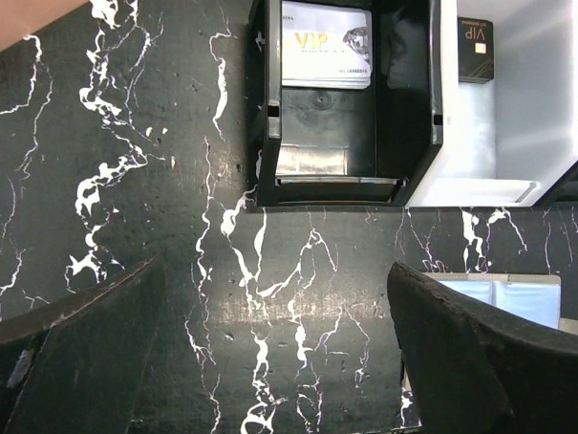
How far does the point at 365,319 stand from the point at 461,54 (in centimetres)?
24.9

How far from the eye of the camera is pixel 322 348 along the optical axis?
31.4cm

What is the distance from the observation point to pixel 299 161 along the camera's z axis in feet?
1.010

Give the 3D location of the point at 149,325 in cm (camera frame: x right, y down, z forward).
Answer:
(-4.9, 3.8, 13.1)

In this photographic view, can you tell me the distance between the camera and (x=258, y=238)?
302mm

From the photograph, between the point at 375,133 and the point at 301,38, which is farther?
the point at 375,133

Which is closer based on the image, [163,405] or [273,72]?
[273,72]

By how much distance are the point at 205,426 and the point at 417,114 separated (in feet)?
0.938

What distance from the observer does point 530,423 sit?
0.066m

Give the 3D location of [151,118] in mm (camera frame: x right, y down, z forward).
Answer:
(-105, -75, 283)

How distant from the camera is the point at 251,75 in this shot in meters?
0.301

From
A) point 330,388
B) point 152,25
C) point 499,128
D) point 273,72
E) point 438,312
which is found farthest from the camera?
point 499,128

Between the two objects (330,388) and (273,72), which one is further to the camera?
(330,388)

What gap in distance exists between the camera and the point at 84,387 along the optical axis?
0.088 metres

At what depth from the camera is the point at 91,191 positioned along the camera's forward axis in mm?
273

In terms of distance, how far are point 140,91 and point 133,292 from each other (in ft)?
0.702

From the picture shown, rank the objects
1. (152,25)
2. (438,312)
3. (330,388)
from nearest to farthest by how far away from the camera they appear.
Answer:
(438,312) < (152,25) < (330,388)

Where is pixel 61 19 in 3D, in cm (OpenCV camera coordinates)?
(-16.7, -14.5, 26.9)

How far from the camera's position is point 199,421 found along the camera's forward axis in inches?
11.44

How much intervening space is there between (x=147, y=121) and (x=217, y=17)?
10.0cm

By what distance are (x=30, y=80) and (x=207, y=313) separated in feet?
0.706

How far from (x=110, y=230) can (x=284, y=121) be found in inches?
6.27

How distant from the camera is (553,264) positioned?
14.48 inches
